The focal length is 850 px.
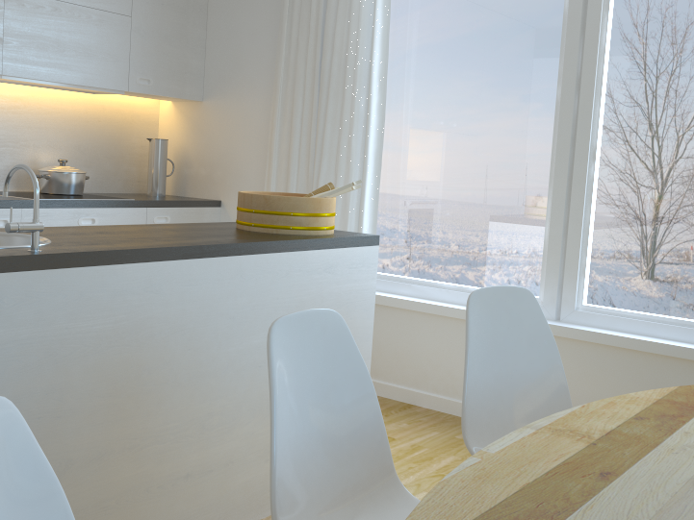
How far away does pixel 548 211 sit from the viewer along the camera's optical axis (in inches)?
160

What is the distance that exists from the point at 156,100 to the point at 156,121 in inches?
5.3

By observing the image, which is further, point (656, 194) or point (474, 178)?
point (474, 178)

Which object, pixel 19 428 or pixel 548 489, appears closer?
pixel 19 428

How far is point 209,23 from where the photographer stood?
16.9 feet

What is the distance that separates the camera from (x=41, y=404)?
82.7 inches

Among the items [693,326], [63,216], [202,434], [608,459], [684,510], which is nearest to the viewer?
[684,510]

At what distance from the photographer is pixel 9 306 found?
1.99 meters

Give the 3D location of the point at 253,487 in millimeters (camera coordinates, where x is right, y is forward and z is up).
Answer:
(-312, 2845, -758)

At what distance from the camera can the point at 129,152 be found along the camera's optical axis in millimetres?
5264

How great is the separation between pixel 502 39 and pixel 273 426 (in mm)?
3021

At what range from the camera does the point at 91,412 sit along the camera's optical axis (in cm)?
224

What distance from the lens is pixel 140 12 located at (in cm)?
471

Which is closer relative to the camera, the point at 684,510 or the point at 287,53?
the point at 684,510

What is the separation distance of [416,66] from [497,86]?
18.6 inches

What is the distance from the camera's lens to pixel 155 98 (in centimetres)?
516

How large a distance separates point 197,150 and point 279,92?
784 millimetres

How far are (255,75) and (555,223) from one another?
6.51 feet

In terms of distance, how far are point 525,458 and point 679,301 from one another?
2.55 m

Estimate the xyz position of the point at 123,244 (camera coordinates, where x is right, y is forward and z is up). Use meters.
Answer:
(-0.63, 2.38, 0.04)

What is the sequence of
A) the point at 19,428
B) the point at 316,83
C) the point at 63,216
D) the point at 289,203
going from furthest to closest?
the point at 316,83 > the point at 63,216 > the point at 289,203 > the point at 19,428

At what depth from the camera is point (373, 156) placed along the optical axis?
4461 mm

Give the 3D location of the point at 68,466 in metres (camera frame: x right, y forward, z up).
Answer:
(-0.72, 2.19, -0.54)
